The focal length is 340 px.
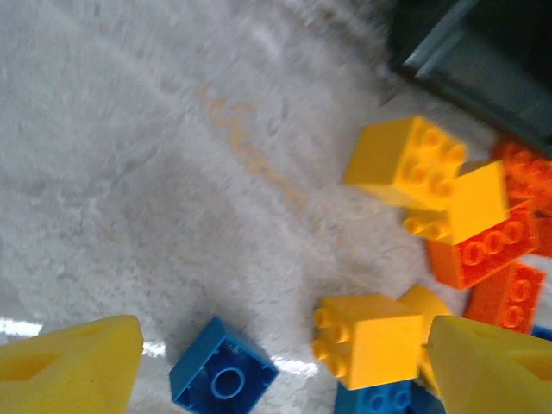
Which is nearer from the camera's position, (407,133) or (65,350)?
(65,350)

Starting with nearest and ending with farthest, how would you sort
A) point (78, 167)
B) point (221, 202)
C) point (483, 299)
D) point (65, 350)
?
point (65, 350) → point (78, 167) → point (221, 202) → point (483, 299)

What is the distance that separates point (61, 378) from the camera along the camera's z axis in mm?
62

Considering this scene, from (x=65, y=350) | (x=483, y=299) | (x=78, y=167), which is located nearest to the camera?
(x=65, y=350)

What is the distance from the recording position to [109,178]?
13.3cm

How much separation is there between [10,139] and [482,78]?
0.194 metres

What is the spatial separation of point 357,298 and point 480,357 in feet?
0.351

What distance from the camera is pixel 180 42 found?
13.8cm

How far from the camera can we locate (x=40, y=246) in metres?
0.126

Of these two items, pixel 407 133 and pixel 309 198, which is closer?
pixel 407 133

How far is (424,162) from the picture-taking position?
0.141 m

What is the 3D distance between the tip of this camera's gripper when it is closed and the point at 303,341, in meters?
0.086

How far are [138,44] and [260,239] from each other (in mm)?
96

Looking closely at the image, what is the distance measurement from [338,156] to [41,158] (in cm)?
12.6

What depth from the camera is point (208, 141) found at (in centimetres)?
14.6

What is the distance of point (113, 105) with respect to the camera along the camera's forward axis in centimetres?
13.1

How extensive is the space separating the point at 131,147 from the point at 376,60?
12.7 centimetres

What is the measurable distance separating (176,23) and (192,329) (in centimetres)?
13.0

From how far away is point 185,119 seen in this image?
141 mm

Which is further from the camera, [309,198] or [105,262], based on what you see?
[309,198]

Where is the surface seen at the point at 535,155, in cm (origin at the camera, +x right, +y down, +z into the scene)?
(14.4, -2.9, 18.9)

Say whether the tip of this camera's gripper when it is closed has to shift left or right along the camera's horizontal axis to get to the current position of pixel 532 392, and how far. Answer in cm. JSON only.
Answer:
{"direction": "right", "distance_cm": 4.1}

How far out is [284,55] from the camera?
0.155 metres

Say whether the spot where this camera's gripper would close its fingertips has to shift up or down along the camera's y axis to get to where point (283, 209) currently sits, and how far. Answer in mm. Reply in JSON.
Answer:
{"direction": "up", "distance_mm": 34}

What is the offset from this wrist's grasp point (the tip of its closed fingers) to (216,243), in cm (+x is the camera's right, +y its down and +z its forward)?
(-2.9, -1.9, 5.8)

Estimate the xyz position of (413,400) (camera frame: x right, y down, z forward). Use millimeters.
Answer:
(71, 103, 179)

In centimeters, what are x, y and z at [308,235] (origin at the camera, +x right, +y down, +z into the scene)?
(1.4, 1.4, 16.8)
